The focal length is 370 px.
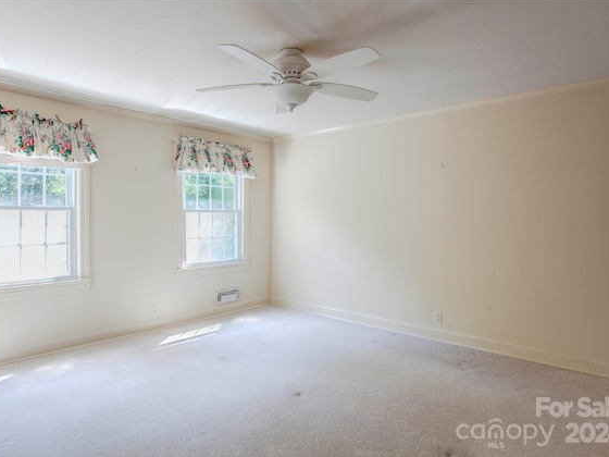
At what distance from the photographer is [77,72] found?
2.91m

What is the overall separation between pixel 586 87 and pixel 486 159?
93cm

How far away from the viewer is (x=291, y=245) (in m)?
5.36

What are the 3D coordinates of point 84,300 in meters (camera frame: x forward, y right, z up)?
(3.73, -2.22, -0.73)

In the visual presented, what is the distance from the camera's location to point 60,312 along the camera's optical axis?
3572 millimetres

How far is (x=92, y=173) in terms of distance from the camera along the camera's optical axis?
3732 millimetres

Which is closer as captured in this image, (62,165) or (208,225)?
(62,165)

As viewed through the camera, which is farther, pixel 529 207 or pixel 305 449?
pixel 529 207

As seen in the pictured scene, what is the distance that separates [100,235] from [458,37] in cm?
364

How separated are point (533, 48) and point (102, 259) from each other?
4.16 metres

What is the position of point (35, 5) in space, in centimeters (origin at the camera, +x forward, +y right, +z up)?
(200, -146, 121)

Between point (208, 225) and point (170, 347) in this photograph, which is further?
point (208, 225)

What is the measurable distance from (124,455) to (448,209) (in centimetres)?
346

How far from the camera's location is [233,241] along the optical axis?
17.1 ft

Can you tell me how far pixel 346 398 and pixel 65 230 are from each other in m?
3.08

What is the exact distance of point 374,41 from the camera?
94.8 inches

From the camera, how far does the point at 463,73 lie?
295 centimetres

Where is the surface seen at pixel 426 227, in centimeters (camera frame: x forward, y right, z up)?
(408, 134, 1)

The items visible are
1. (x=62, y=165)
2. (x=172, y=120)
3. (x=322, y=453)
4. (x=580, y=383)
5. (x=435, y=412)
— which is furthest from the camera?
(x=172, y=120)

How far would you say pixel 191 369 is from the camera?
10.4 feet

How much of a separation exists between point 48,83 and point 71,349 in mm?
2443

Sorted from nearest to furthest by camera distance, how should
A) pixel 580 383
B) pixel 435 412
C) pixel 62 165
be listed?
pixel 435 412
pixel 580 383
pixel 62 165

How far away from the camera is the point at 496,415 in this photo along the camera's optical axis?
2502mm
